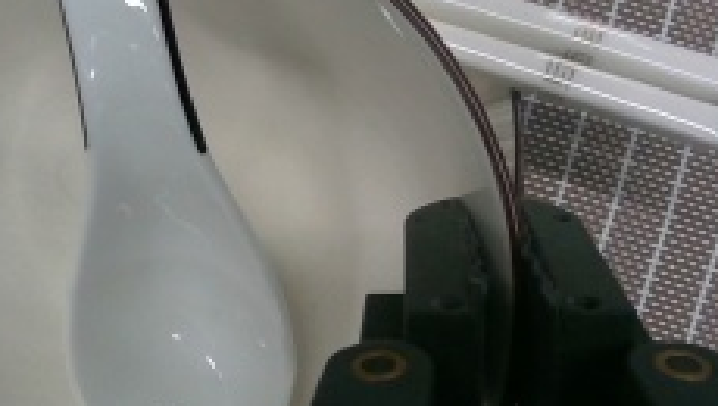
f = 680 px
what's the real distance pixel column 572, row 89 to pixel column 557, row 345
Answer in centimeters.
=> Around 6.9 centimeters, point to point.
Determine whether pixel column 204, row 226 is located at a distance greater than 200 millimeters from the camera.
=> nope
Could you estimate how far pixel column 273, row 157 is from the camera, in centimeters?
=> It's about 13.4 centimeters away.
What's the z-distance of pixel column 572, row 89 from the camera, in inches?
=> I'd say 5.0 inches.
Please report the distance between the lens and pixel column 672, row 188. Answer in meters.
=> Estimated at 0.152 meters.
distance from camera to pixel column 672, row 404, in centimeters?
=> The depth is 6.2 centimeters.
